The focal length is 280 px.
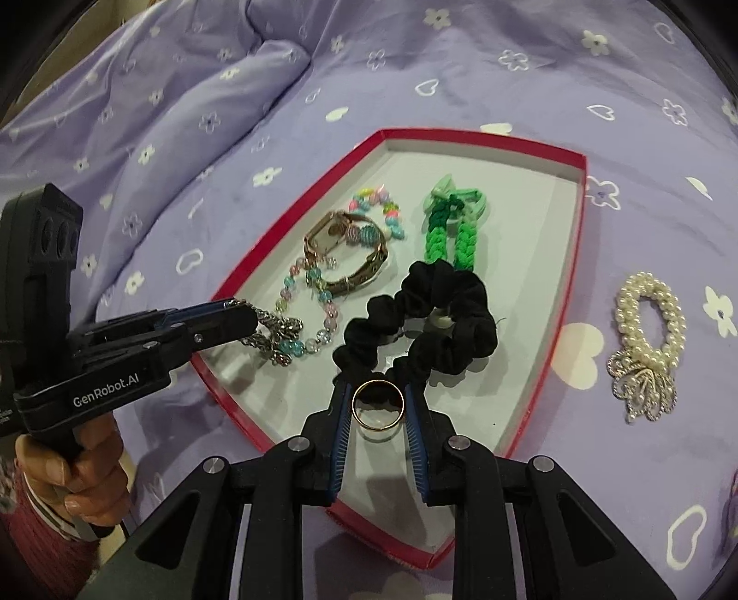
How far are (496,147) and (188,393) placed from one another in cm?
32.3

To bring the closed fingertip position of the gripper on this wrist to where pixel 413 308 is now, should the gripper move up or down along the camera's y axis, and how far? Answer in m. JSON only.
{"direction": "up", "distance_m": 0.041}

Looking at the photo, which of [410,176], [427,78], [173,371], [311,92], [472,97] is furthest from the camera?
[311,92]

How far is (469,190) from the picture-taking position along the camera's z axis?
0.619ft

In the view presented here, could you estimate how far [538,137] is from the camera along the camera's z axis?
215 mm

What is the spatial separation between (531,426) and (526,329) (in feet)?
0.169

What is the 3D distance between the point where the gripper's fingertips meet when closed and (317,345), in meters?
0.059

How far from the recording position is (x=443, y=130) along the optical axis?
22.5cm

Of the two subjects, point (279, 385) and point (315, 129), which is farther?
point (315, 129)

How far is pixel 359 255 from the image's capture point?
0.202 metres

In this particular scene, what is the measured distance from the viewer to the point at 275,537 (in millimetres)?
44

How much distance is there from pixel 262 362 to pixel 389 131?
0.845ft

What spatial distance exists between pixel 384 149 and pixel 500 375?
259 millimetres

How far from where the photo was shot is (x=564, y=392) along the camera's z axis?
11.1cm

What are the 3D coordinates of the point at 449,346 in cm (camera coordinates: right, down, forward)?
(3.3, 1.3, 12.4)

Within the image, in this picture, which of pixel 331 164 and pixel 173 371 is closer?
pixel 173 371

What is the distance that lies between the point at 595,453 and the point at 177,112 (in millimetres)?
748

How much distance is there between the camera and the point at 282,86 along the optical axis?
447mm

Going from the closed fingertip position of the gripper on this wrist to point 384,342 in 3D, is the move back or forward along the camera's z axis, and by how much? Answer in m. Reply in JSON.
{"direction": "forward", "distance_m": 0.026}

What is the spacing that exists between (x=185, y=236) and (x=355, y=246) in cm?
27.5

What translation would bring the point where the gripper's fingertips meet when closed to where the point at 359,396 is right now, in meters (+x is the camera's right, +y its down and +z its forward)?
(-0.009, 0.002, 0.003)

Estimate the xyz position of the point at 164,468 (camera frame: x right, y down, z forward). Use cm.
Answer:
(-15.0, 10.8, 13.9)

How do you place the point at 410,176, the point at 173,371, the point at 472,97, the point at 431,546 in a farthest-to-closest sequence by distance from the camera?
the point at 472,97 → the point at 410,176 → the point at 173,371 → the point at 431,546

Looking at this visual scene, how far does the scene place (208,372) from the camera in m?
0.171

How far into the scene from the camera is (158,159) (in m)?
0.352

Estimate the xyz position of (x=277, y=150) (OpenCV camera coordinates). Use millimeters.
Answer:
(-146, -249, 355)
